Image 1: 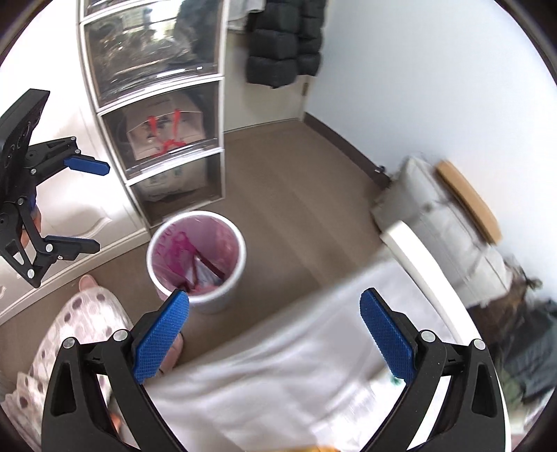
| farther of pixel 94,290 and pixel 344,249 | pixel 344,249 |
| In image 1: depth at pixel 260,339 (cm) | 28.1 |
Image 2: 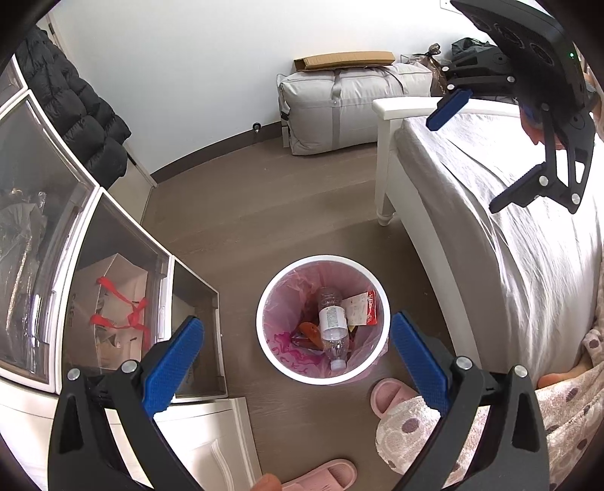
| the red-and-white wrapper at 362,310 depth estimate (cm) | 47.6 |
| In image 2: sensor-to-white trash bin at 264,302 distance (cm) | 46.5 |
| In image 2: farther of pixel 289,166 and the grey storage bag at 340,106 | pixel 289,166 |
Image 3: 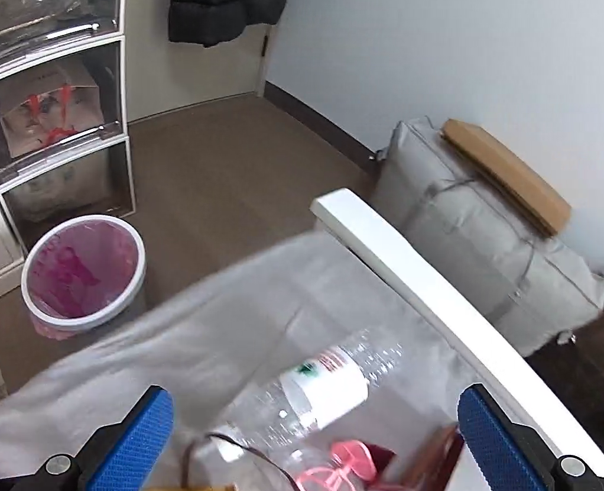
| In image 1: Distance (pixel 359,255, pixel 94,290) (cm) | 94.3 |
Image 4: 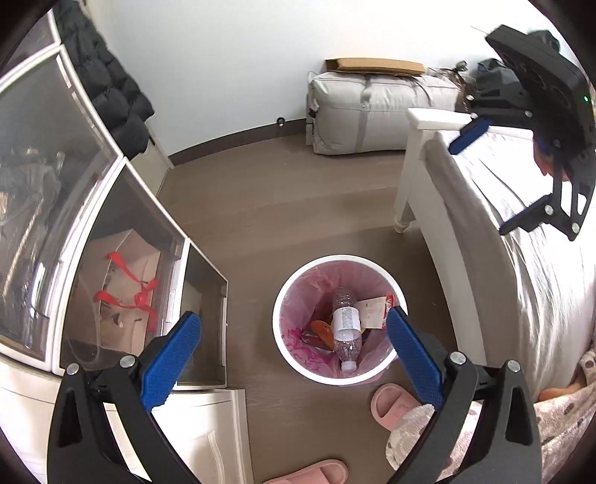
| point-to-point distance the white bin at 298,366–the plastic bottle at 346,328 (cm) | 14.9 |
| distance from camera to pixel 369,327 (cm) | 47.6 |
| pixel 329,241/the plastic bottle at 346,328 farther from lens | pixel 329,241 |
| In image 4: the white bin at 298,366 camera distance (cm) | 37.6 |
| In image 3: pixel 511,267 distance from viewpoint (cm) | 74.3 |
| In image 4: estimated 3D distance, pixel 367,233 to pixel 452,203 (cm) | 45.4 |
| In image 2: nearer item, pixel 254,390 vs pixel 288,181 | pixel 254,390 |
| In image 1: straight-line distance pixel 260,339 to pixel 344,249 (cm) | 71.4 |
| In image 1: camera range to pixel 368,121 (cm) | 103.8 |
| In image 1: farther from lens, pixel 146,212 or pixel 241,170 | pixel 241,170 |
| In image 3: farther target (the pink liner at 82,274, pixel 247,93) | pixel 247,93 |
